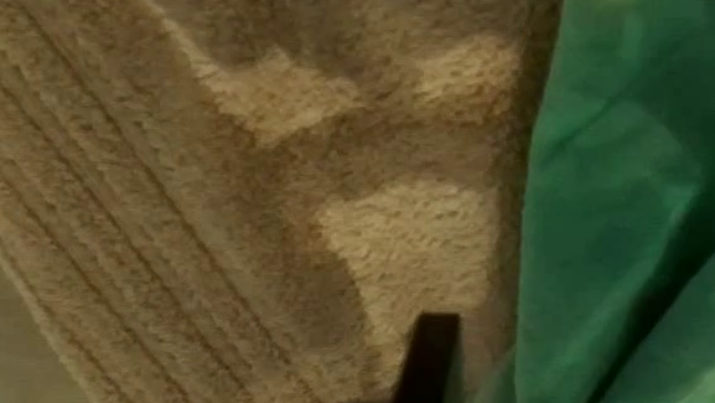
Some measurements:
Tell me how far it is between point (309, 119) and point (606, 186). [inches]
2.9 in
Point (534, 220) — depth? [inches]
7.7 in
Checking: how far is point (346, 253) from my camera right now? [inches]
9.3 in
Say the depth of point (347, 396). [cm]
26.1 cm
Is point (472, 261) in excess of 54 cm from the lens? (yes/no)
no
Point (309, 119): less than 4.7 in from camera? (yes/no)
no
